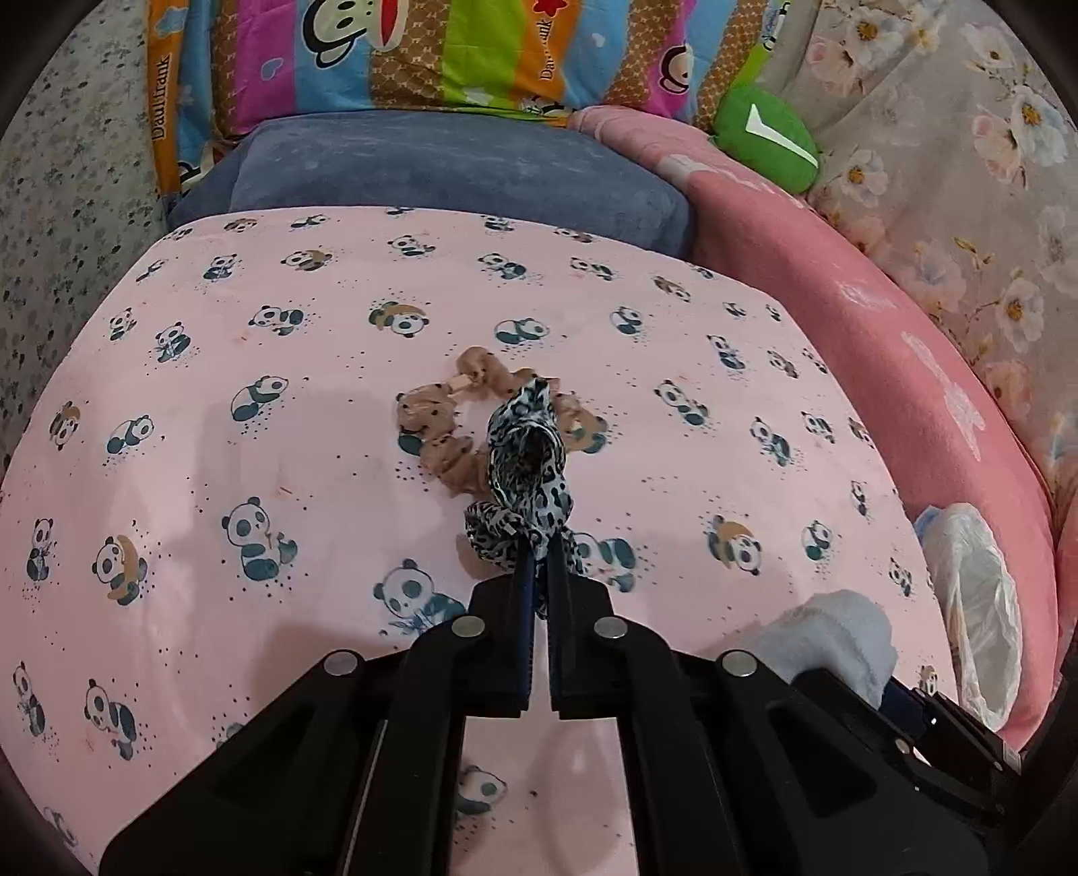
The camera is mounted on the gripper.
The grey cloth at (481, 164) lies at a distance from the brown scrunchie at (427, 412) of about 43.4 centimeters.
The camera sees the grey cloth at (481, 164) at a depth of 44.0 centimeters.
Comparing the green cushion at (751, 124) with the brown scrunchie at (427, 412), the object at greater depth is the green cushion.
